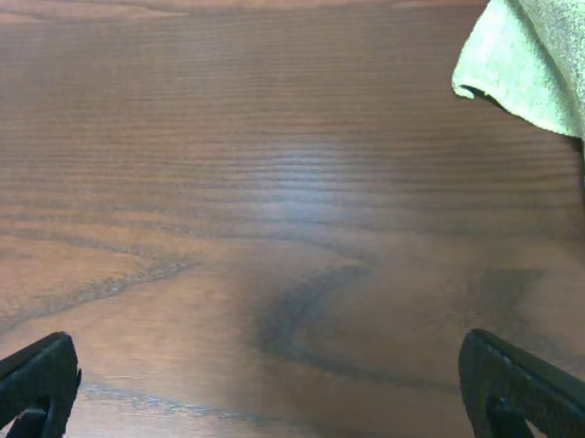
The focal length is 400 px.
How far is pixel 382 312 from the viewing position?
179 mm

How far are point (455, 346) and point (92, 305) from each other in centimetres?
16.5

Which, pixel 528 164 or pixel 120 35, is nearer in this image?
pixel 528 164

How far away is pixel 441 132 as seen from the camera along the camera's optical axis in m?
0.220

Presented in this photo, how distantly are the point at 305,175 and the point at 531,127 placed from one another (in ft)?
0.409

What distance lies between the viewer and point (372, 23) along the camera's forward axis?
25.7cm

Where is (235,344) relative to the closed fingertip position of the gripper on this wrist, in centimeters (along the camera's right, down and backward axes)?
(-1.8, 2.1, -7.9)

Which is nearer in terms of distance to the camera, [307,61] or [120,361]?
[120,361]

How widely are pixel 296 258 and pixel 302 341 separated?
38 millimetres

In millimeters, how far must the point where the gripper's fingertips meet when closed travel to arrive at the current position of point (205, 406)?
86

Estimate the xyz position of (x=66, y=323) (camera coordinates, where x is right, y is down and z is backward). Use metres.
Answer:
(-0.106, 0.049, -0.178)

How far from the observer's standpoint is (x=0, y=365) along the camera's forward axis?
71 mm

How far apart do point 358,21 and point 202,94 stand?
113 mm

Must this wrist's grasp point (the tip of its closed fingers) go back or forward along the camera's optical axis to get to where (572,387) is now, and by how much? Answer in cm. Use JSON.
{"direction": "back", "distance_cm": 2.5}

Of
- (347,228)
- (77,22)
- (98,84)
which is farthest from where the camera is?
(77,22)

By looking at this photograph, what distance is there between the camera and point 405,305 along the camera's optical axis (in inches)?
7.11

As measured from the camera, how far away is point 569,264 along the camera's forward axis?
18.8 centimetres

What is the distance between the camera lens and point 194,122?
226 millimetres

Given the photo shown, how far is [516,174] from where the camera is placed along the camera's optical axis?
20.8 cm

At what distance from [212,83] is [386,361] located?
18.2cm

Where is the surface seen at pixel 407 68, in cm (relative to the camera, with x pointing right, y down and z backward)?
(6.8, -9.0, -24.0)

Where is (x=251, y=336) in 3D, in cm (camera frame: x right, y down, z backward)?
(-1.8, 5.2, -17.5)

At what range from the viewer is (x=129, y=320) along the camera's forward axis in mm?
178

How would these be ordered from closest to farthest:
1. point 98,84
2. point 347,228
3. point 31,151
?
1. point 347,228
2. point 31,151
3. point 98,84

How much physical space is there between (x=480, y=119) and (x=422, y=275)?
0.323ft

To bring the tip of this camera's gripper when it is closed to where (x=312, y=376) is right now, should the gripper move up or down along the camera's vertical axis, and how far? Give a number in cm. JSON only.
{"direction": "down", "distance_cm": 3.2}

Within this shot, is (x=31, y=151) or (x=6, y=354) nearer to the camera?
(x=6, y=354)
